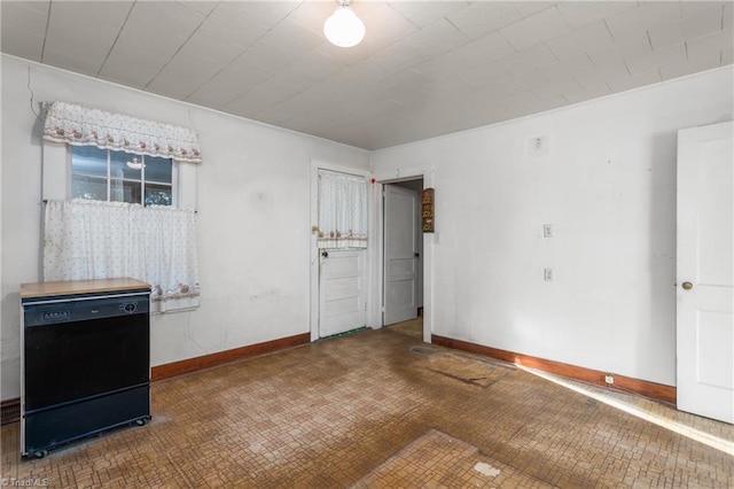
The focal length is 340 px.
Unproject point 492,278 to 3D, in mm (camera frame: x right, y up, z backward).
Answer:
(1409, -380, -3852)

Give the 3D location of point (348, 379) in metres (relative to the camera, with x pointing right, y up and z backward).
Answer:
(-0.18, -1.29, -3.28)

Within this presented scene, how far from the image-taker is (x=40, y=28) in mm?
2145

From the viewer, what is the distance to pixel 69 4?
75.7 inches

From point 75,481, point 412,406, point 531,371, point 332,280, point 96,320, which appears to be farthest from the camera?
point 332,280

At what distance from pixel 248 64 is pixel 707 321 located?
3.91m

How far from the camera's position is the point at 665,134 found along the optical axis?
282cm

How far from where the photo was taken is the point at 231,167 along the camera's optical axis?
3.67 m

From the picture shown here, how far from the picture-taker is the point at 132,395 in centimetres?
241

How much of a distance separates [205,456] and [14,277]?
1.95 m

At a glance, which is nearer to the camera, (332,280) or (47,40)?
(47,40)

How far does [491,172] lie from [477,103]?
87 centimetres

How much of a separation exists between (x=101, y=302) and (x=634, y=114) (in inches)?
173

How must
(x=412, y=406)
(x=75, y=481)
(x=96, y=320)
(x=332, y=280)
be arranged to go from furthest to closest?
(x=332, y=280) → (x=412, y=406) → (x=96, y=320) → (x=75, y=481)

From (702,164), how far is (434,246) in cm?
253

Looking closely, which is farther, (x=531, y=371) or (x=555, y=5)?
(x=531, y=371)

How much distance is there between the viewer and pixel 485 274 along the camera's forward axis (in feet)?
12.8

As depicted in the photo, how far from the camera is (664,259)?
9.28 ft

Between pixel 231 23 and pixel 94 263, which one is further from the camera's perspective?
pixel 94 263

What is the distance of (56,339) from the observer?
7.02ft

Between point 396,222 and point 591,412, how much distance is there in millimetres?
3495

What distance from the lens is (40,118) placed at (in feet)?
8.56

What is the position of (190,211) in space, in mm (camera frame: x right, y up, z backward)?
(-1708, 317, -3330)
